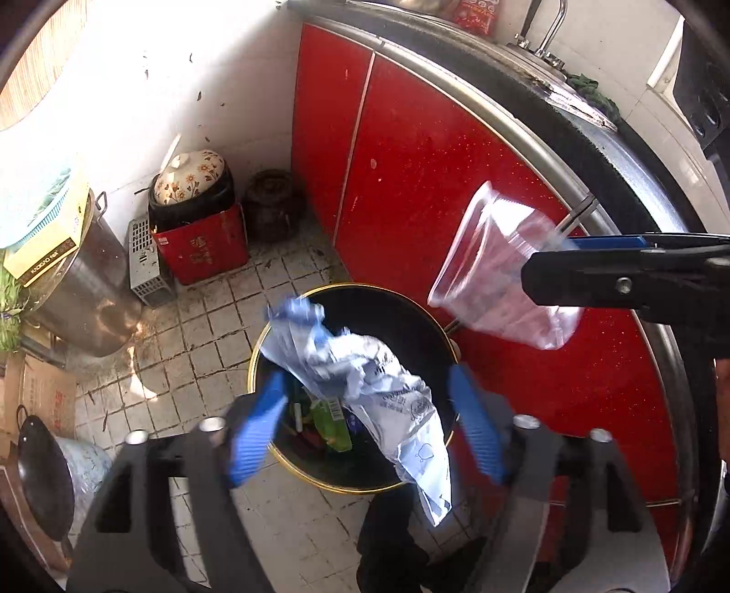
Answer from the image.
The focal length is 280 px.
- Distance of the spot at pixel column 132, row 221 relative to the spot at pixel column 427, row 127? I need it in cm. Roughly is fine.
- roughly 97 cm
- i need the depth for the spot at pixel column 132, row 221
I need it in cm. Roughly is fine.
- roughly 70 cm
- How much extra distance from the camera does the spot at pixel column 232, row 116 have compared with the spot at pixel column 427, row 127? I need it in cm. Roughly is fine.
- roughly 32 cm
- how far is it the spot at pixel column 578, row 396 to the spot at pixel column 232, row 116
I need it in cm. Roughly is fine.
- roughly 100 cm
